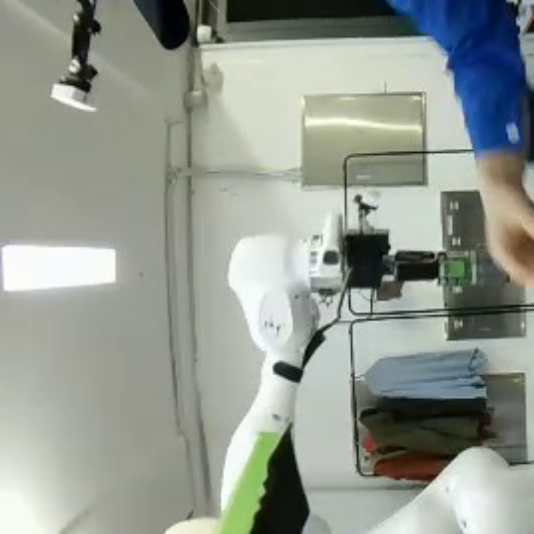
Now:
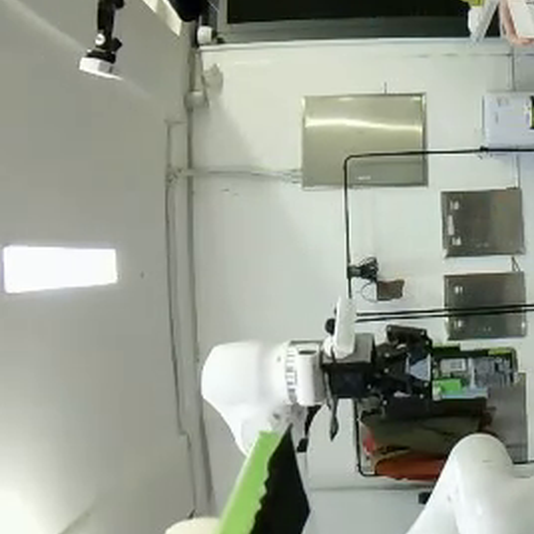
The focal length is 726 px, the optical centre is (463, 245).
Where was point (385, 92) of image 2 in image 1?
[385, 91]
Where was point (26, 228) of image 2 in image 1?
[26, 228]
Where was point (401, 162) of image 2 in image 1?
[401, 162]
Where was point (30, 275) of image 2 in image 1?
[28, 275]
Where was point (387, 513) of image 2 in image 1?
[385, 512]
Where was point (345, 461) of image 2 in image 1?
[344, 461]
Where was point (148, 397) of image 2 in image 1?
[147, 397]
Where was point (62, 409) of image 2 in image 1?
[61, 408]
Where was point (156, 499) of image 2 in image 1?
[155, 500]
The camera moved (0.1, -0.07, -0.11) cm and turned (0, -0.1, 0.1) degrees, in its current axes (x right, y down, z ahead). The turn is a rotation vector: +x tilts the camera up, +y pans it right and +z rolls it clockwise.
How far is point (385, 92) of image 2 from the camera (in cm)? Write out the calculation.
In image 1: (385, 91)
Lens distortion: small
Without the rotation = (385, 91) rotated by (0, 0.1, -0.1) degrees = (386, 91)
Shift in x = 386 - 385 = 1 px, too small to triangulate
Estimated depth ≈ 449.1 cm
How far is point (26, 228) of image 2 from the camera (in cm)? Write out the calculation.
In image 1: (26, 228)
Lens distortion: too large to triangulate
Estimated depth ≈ 252.5 cm
